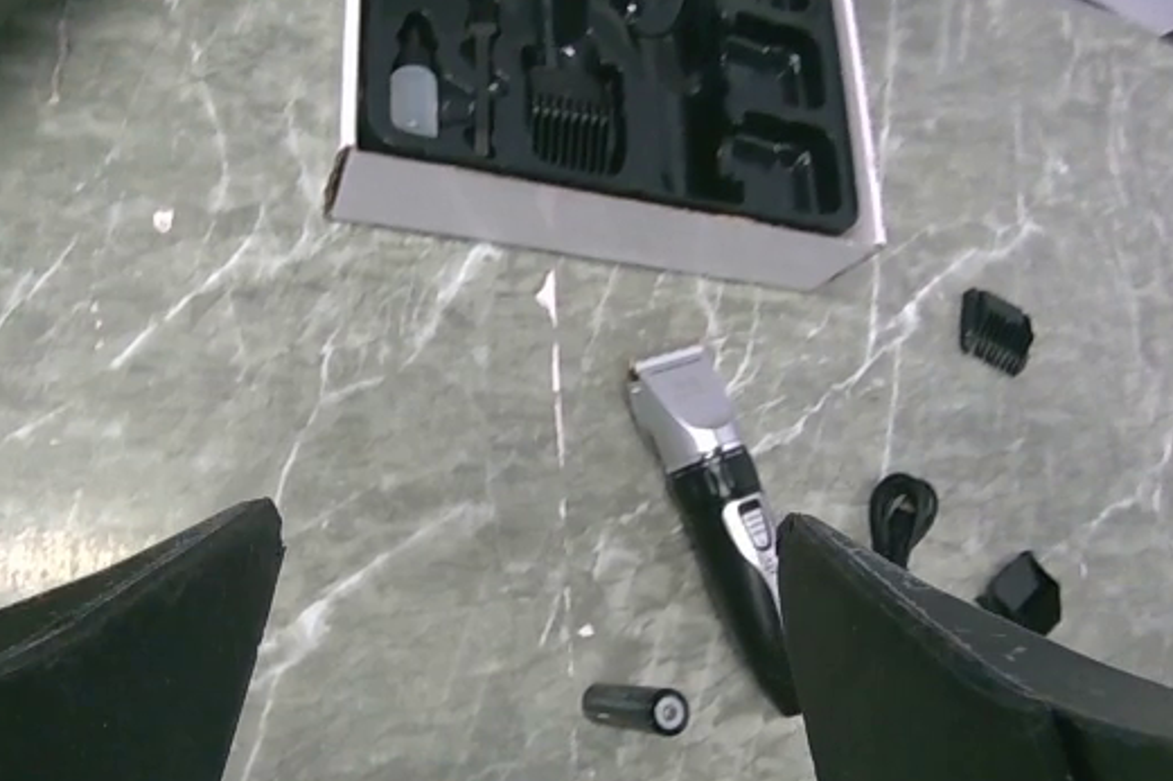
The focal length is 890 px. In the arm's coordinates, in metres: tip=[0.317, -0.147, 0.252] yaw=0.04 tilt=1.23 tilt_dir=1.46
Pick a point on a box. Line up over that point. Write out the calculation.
Box: at (650, 34)
Where the gripper would land: (316, 634)
Error right in the image ~ 0.130 m
Error up in the image ~ 0.304 m
Image right, in the arm's axes = (cos(yaw), sin(yaw)) = (cos(0.04), sin(0.04)) = (0.999, 0.040)
Image up, in the arm's axes = (-sin(yaw), cos(yaw)) = (-0.040, 0.999)
Move = error right * image right + error up * image up = 0.130 * (0.999, 0.040) + 0.304 * (-0.040, 0.999) = (0.118, 0.309) m
Goal = tip + move = (0.317, -0.147) + (0.118, 0.309) = (0.435, 0.162) m
Length of the move = sqrt(0.118**2 + 0.309**2) = 0.331 m
Lined up before the move (within 0.02 m)? 0.331 >= 0.02, so no
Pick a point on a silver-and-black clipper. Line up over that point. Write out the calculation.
Silver-and-black clipper: at (682, 405)
Where the gripper would land: (316, 634)
Error right in the image ~ 0.150 m
Error up in the image ~ 0.109 m
Image right, in the arm's axes = (cos(yaw), sin(yaw)) = (cos(0.04), sin(0.04)) = (0.999, 0.040)
Image up, in the arm's axes = (-sin(yaw), cos(yaw)) = (-0.040, 0.999)
Move = error right * image right + error up * image up = 0.150 * (0.999, 0.040) + 0.109 * (-0.040, 0.999) = (0.145, 0.115) m
Goal = tip + move = (0.317, -0.147) + (0.145, 0.115) = (0.462, -0.032) m
Length of the move = sqrt(0.145**2 + 0.115**2) = 0.185 m
Lined up before the move (within 0.02 m)? 0.185 >= 0.02, so no
